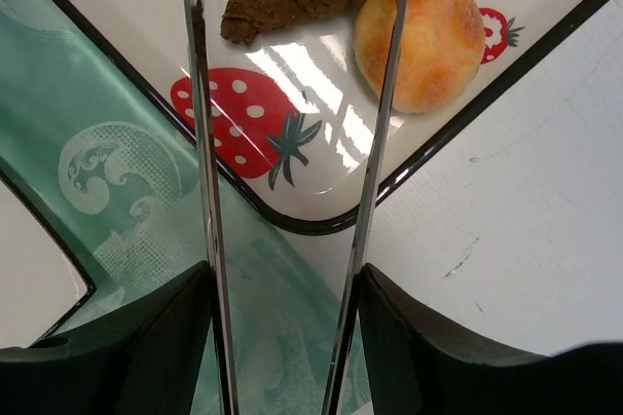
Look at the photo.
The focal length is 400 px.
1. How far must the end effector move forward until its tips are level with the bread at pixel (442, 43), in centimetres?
It's 10.8 centimetres.
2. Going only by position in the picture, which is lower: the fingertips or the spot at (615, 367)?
In the picture, the spot at (615, 367) appears lower than the fingertips.
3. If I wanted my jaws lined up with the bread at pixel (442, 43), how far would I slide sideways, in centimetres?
Estimate: 7.3 centimetres right.
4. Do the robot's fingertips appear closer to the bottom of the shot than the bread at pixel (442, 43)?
Yes.
